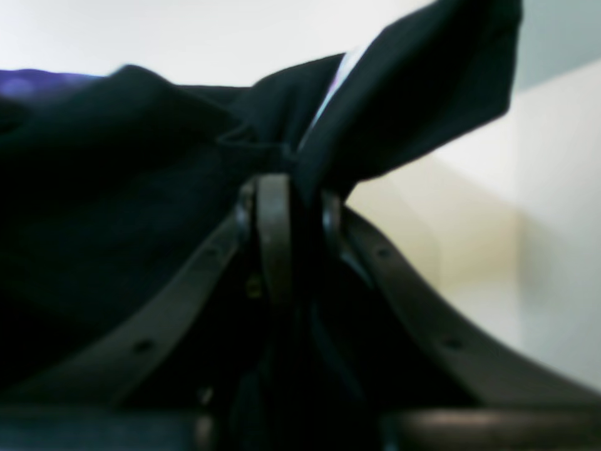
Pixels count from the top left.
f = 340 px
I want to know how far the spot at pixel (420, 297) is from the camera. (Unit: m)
0.068 m.
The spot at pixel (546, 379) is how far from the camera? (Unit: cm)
5.0 cm.
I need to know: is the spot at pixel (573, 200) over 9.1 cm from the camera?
Yes.
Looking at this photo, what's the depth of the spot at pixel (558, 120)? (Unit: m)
0.226 m.
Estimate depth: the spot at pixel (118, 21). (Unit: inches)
7.1 in.
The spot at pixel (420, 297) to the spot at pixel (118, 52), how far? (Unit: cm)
19.4 cm.
